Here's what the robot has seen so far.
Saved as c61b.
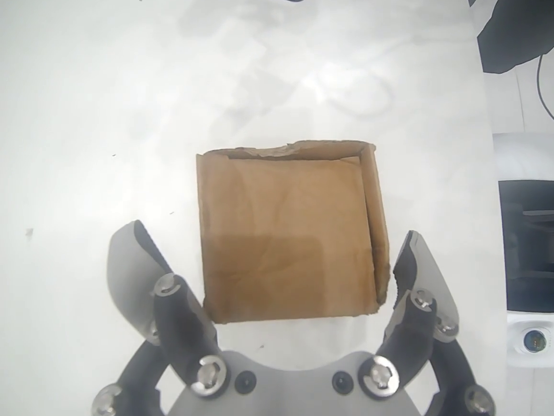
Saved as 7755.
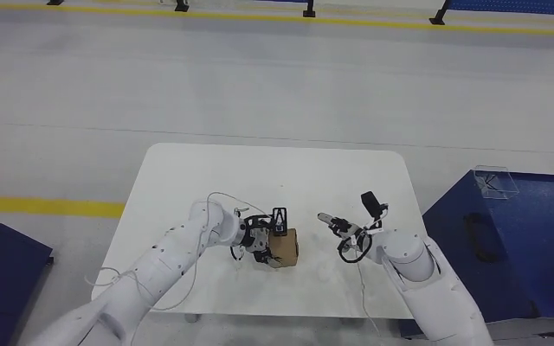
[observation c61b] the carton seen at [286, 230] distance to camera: 11 centimeters.
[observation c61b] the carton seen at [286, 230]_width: 9 centimeters.
